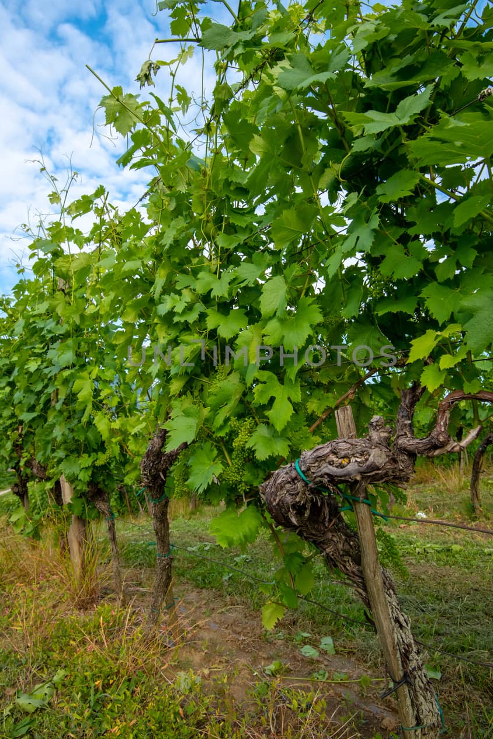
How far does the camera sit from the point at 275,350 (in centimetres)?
196

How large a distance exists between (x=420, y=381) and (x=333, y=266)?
441mm

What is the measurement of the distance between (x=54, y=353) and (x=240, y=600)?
2.49 metres

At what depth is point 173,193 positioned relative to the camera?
2123mm

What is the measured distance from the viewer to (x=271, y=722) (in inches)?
82.6

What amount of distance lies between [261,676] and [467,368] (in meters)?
2.13

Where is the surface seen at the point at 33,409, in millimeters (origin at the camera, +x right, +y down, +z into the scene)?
(-2091, 388, 4657)

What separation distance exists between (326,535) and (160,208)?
1699mm

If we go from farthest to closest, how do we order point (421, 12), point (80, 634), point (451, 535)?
1. point (451, 535)
2. point (80, 634)
3. point (421, 12)

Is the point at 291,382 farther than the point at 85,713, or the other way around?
the point at 85,713

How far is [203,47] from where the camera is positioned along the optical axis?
140 centimetres

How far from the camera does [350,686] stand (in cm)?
250

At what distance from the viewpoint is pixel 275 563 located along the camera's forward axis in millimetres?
4677

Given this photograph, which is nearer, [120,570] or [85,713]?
[85,713]

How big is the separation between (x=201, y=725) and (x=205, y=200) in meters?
2.42

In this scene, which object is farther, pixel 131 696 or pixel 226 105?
pixel 131 696

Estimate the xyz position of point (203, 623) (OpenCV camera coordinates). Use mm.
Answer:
(-293, 1740, 3283)

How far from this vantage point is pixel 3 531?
20.7 ft

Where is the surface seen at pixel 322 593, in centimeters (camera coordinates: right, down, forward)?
(60, 178, 377)

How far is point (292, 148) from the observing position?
1.46m

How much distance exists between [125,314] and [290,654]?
2.25 meters

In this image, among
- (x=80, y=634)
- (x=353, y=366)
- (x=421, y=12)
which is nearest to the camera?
(x=421, y=12)

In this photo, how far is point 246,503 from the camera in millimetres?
2270
